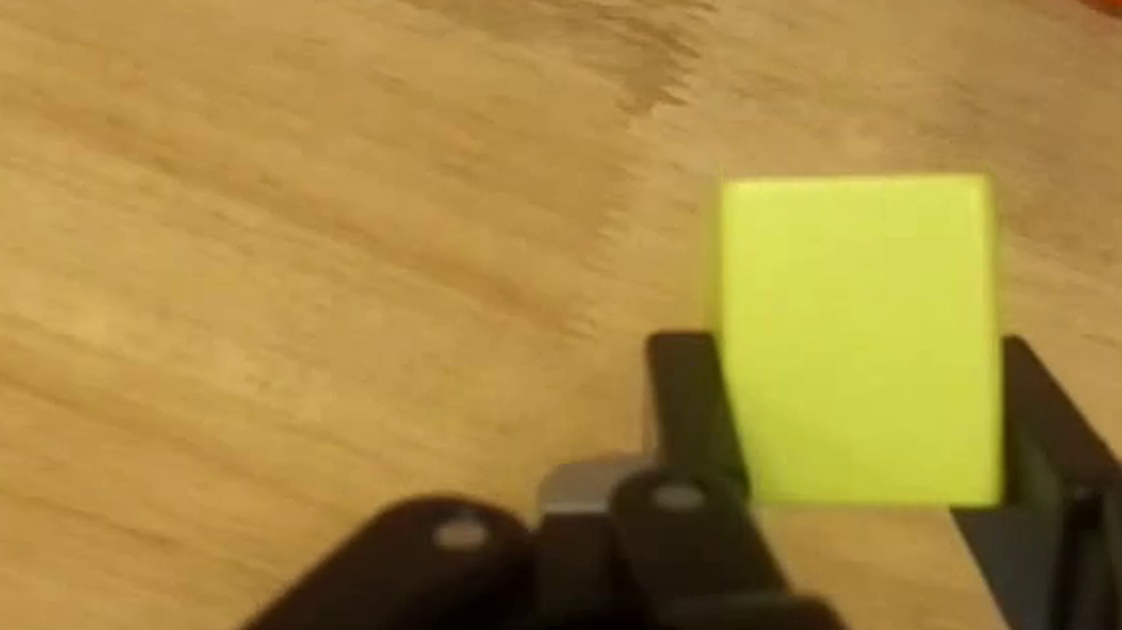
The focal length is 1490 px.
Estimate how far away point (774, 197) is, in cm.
15.5
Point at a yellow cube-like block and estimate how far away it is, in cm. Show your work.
Pixel: (853, 280)
Edge pixels: (857, 179), (857, 503)
Size in pixels = 503 − 179 = 324 px
True size ≈ 3.3 cm
Distance = focal length × true size / size in pixels = 1490 × 3.3 / 324 = 15.2 cm
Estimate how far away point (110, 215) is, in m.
0.29
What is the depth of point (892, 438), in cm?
15.1
